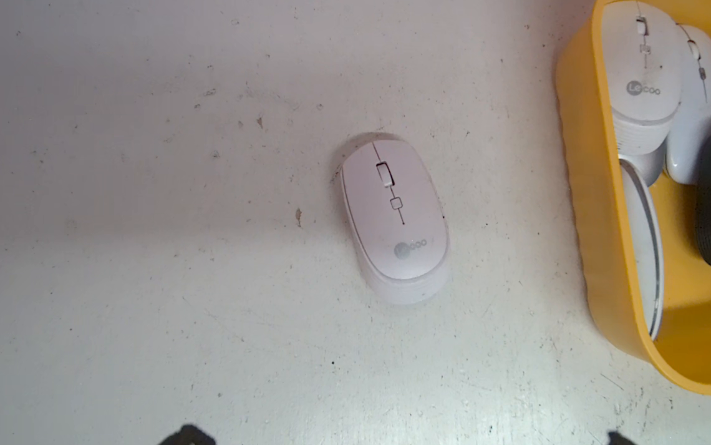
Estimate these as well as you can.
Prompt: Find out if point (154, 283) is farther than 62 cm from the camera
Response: no

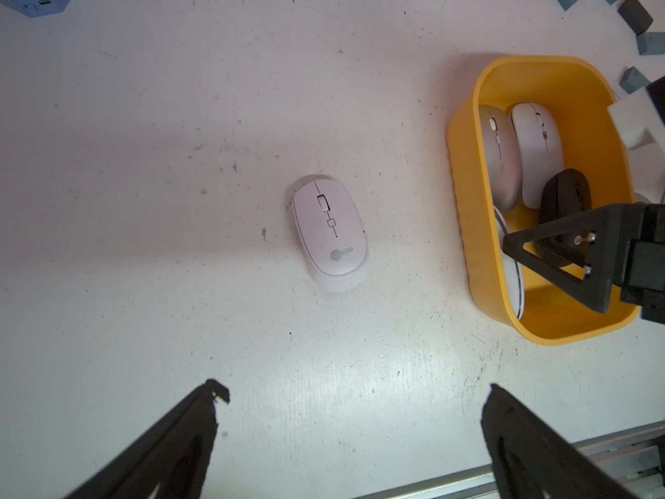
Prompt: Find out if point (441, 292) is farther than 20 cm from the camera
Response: yes

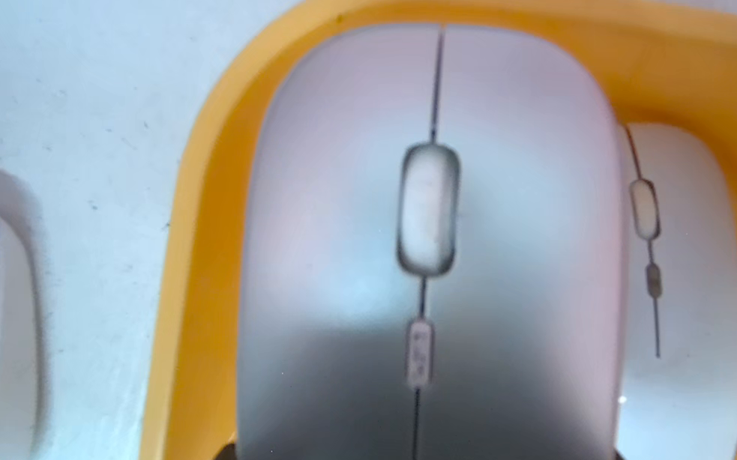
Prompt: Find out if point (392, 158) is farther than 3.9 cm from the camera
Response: yes

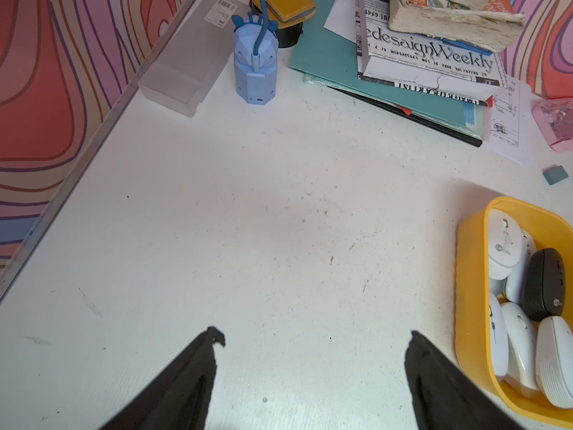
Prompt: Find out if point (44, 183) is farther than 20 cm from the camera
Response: yes

